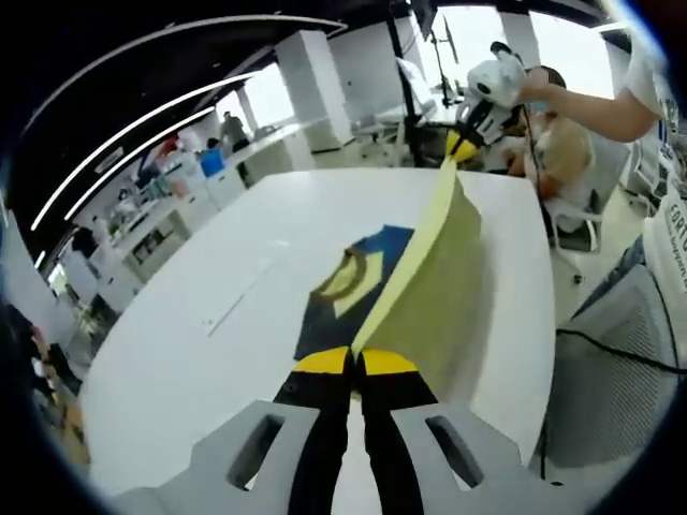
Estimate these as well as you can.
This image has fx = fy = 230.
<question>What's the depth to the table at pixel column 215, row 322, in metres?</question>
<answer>It's 0.405 metres away.</answer>
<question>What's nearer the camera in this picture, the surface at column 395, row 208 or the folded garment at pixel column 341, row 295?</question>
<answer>The folded garment at pixel column 341, row 295 is closer to the camera.</answer>
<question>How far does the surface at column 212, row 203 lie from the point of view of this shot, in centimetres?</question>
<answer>198.5 centimetres, roughly.</answer>
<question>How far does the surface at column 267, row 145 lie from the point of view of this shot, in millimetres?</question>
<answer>Somewhere near 2493 millimetres.</answer>
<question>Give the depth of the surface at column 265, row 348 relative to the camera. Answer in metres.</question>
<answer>Maybe 0.336 metres.</answer>
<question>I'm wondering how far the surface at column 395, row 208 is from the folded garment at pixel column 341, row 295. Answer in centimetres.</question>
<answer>Estimated: 27.9 centimetres.</answer>
